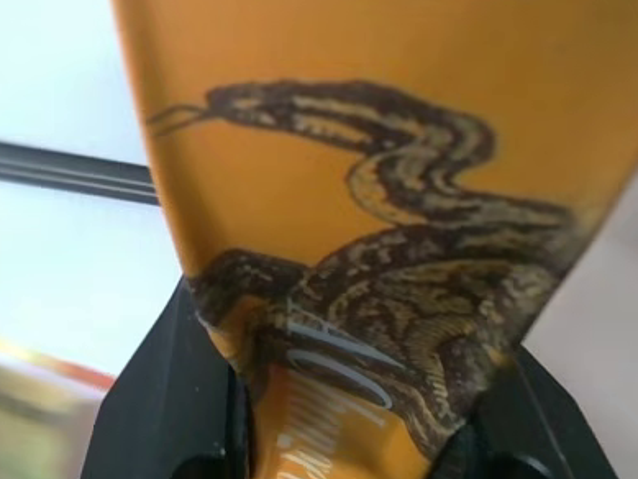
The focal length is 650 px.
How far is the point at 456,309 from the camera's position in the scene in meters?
0.062

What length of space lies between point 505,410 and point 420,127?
32 mm

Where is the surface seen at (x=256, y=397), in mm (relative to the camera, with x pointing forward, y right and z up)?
(70, -7, -17)

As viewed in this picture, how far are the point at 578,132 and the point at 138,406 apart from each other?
46 millimetres

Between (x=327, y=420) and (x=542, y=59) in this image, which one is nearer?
(x=542, y=59)

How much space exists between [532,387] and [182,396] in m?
0.036

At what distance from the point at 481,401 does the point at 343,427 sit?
0.049 feet

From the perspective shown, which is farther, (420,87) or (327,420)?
(327,420)

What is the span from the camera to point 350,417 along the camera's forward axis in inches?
2.76

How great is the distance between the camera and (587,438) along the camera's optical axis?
0.220 feet

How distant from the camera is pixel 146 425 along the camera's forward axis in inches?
2.38

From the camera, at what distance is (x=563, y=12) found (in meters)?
0.045

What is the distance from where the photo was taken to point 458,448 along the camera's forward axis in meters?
0.068

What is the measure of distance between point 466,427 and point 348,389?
0.012 meters

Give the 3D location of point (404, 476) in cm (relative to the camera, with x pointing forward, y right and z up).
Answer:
(7.3, 0.9, -2.6)

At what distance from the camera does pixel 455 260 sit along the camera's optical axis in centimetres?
6.0

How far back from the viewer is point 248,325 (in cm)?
6.3

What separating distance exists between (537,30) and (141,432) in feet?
0.157

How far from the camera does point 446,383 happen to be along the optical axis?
0.213 feet

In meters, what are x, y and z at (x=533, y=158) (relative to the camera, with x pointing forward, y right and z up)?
(0.052, 0.017, 0.006)
